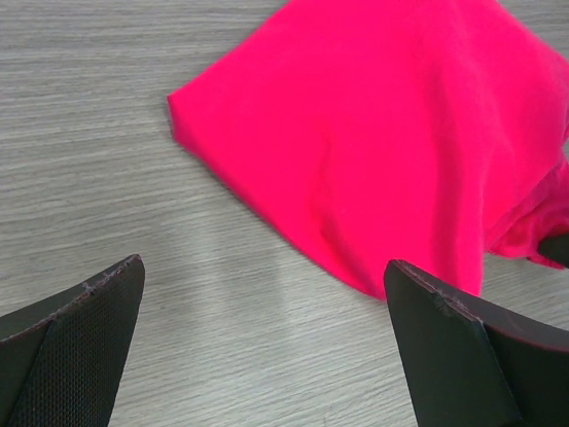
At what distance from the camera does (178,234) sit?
25.1 cm

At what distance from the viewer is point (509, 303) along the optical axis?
32.5 centimetres

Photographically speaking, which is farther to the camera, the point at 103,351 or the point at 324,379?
the point at 324,379

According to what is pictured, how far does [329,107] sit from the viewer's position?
0.887 feet

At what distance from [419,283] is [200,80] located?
0.186 meters

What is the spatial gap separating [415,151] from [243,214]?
12.4cm

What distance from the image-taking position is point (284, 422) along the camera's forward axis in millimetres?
255

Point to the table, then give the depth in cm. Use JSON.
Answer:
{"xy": [71, 121], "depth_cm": 24.0}

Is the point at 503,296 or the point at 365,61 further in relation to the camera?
the point at 503,296

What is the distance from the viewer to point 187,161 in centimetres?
25.9

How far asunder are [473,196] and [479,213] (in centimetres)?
1.2

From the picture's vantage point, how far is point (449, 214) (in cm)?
26.5

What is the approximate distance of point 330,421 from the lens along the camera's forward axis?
0.265 m

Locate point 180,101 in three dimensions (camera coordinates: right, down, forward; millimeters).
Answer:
(-62, -67, 239)

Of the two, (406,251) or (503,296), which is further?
(503,296)

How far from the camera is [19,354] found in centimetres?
7.3

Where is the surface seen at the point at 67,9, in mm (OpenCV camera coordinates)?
(-136, -127, 248)

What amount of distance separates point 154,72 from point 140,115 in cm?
3.1
